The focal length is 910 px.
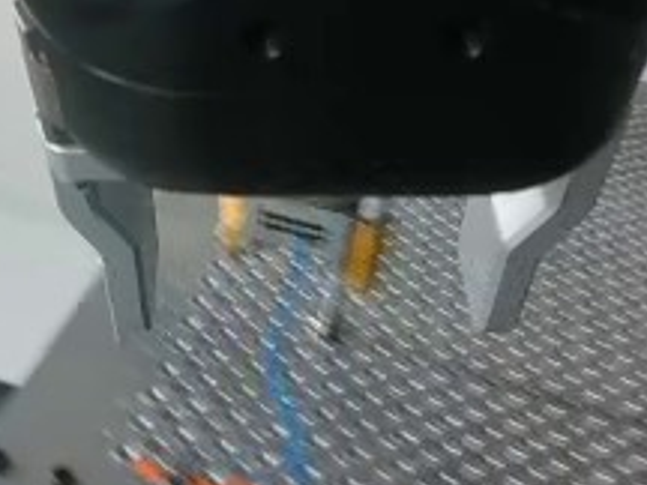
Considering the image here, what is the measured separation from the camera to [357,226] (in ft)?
1.156

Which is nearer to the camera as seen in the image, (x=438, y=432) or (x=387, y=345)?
(x=438, y=432)

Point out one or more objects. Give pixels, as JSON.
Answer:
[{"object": "cable", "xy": [280, 366]}]

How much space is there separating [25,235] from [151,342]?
128.4cm

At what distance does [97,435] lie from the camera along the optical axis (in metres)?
0.406

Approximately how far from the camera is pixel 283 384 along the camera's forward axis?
0.460 meters

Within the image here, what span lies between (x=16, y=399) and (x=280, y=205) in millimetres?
164

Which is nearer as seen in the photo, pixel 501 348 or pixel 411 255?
pixel 501 348

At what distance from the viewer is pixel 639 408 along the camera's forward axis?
1.627ft

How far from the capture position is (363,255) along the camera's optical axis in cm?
35.7

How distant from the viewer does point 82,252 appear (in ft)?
5.405

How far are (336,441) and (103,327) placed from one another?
0.136m

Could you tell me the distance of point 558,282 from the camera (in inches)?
23.11

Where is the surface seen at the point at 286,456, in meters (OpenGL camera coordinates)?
(-0.017, -0.099, -0.419)

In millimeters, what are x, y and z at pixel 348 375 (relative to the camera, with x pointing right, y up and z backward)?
(13, -69, -475)

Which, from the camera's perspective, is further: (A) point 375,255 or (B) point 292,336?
(B) point 292,336

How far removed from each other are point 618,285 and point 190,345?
0.938ft

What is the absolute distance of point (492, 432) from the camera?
0.461 meters
